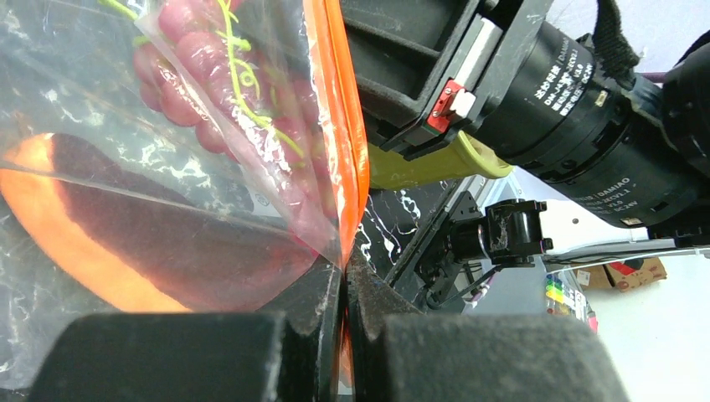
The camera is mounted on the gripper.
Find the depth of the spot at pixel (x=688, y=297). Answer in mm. 2349 mm
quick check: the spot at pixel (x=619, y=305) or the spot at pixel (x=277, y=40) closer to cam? The spot at pixel (x=277, y=40)
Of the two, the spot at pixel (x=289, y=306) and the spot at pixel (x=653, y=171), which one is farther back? The spot at pixel (x=653, y=171)
